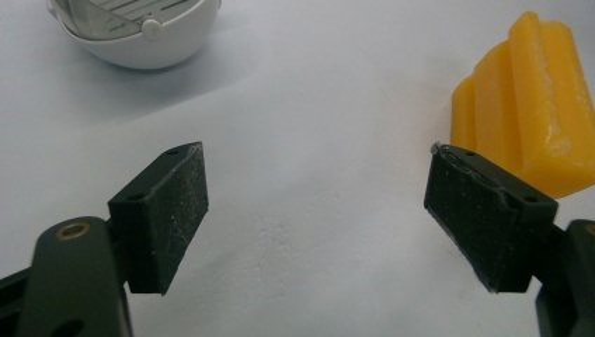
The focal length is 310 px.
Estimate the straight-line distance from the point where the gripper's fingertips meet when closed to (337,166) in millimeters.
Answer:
77

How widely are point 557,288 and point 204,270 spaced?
0.127 meters

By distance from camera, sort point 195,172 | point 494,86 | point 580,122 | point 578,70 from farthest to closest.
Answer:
point 494,86, point 578,70, point 580,122, point 195,172

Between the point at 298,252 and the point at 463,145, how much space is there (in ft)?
0.411

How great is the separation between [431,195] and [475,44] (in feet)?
0.777

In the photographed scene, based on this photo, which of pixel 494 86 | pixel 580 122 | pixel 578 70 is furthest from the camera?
pixel 494 86

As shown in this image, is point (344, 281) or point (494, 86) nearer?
point (344, 281)

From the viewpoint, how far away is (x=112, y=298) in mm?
53

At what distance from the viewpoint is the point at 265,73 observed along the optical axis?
0.690 feet

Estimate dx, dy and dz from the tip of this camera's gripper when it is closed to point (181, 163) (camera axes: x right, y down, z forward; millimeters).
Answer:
(-39, 3, -18)

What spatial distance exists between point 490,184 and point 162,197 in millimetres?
85

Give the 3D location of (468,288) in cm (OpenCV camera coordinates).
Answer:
(9.0, 6.3, 15.9)

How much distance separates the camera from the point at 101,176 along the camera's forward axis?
6.12 inches

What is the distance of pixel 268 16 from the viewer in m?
0.241

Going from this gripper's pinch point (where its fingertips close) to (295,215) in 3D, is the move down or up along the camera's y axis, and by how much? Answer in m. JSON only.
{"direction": "down", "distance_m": 0.030}

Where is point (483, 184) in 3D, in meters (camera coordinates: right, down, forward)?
(0.048, 0.004, 0.079)

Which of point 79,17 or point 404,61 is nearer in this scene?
point 79,17

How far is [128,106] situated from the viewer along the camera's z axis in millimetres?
179

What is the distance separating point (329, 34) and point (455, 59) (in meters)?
0.109

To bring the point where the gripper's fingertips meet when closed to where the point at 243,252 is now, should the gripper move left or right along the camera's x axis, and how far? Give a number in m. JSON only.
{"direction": "left", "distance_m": 0.031}

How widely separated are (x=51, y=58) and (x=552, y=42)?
11.43 inches

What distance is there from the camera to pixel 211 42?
0.216 metres

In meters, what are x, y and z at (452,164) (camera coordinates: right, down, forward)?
(0.046, -0.001, 0.090)

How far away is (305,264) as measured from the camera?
151 mm

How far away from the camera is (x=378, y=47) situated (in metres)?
0.246

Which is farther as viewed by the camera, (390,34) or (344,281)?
(390,34)

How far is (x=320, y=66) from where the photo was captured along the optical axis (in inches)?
8.77
